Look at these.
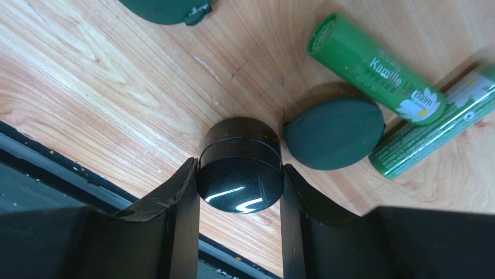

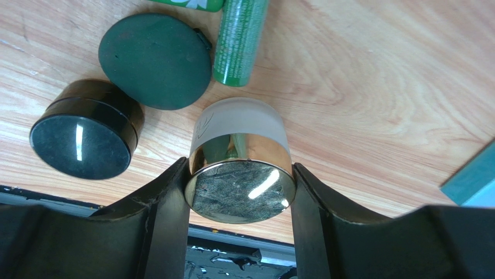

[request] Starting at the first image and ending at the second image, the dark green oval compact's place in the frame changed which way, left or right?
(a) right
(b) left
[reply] (b) left
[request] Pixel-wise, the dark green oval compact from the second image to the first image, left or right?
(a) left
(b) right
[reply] (b) right
